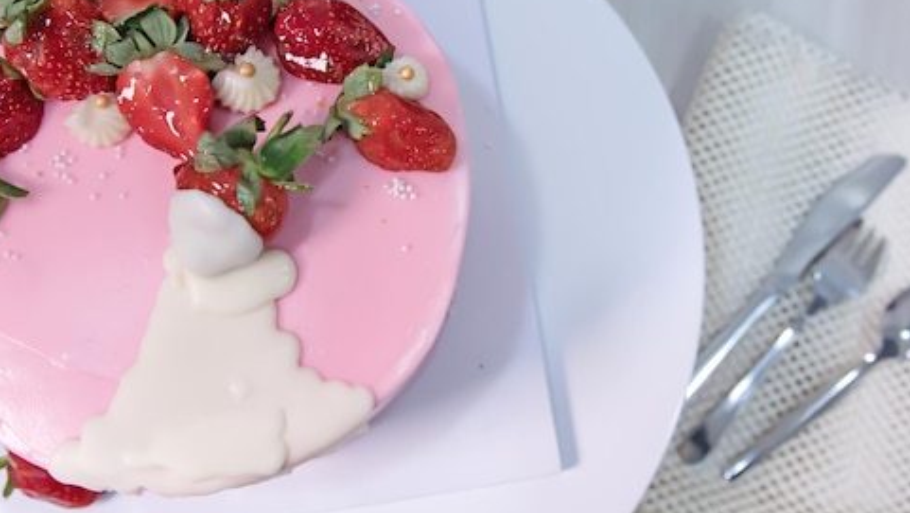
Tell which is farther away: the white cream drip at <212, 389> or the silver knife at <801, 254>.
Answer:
The silver knife
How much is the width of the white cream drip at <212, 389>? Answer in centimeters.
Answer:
9.7 centimeters
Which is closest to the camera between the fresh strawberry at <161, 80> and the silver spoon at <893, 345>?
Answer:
The fresh strawberry
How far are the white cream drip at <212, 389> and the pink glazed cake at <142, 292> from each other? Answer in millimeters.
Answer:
43 millimeters
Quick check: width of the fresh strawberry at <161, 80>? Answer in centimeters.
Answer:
3.7 centimeters
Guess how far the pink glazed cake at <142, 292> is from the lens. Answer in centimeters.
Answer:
57.5 centimeters
